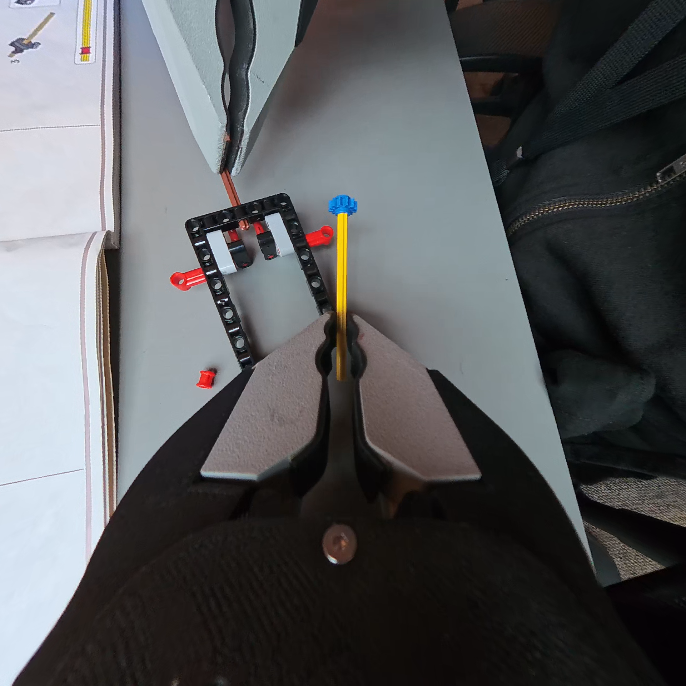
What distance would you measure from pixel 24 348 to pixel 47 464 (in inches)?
2.29

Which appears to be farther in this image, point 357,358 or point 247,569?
point 357,358

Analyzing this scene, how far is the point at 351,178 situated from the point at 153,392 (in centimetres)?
17.9

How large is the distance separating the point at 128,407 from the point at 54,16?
0.310m

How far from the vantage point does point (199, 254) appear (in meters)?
0.145

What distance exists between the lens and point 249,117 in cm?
13.8

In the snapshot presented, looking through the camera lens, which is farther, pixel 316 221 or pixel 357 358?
pixel 316 221

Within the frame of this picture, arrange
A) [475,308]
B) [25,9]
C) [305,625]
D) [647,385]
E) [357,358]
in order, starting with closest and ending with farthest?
1. [305,625]
2. [357,358]
3. [647,385]
4. [475,308]
5. [25,9]

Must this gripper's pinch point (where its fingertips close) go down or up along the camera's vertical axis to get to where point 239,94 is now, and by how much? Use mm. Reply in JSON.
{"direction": "up", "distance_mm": 103}

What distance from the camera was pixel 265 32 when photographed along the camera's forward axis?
124mm

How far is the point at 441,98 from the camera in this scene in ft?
0.745

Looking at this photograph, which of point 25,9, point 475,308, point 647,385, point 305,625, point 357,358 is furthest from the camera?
point 25,9

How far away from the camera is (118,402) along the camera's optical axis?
5.70 inches

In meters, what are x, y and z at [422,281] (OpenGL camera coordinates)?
(0.049, 0.038, -0.177)

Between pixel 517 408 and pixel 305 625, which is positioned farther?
pixel 517 408

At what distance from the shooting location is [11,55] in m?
0.203

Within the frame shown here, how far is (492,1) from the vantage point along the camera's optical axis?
0.324m

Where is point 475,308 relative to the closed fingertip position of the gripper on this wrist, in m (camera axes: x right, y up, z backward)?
(0.080, 0.006, -0.022)

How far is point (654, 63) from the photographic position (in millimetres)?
139

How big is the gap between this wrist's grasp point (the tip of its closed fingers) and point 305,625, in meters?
0.124

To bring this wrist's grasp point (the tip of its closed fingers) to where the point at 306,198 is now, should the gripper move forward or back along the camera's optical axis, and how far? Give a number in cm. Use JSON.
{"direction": "forward", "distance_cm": 3.8}

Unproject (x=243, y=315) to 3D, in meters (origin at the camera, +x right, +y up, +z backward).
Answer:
(-0.056, 0.016, -0.163)

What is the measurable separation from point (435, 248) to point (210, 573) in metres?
0.188

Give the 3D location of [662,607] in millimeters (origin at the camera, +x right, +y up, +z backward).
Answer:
(177, -146, -160)

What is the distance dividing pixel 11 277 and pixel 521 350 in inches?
10.95

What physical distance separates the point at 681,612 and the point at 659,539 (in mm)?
180

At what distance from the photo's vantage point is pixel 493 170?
0.747ft
